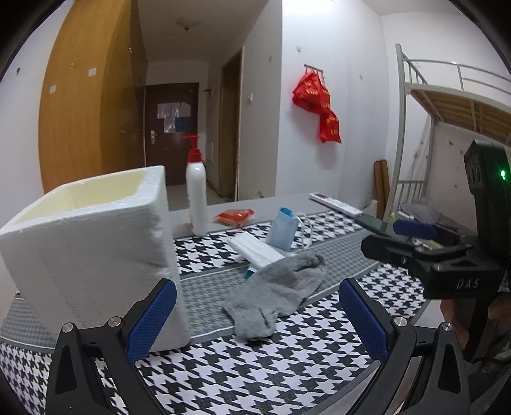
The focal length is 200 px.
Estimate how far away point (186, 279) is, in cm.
27.3
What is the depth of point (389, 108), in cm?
172.1
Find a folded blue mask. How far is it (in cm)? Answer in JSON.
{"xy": [283, 231], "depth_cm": 31.0}
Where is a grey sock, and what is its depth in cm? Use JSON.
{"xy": [275, 295], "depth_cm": 24.5}
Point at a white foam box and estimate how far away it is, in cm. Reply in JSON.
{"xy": [93, 249], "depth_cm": 9.6}
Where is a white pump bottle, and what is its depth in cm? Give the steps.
Position in the image: (196, 194)
Opposite edges: (186, 186), (206, 185)
Apparent size = sqrt((206 - 186)**2 + (186 - 185)**2) = 20 px
True size ~ 3.7 cm
Depth = focal length * true size / apparent size = 200 * 3.7 / 20 = 37.0 cm
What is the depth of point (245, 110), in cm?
176.7
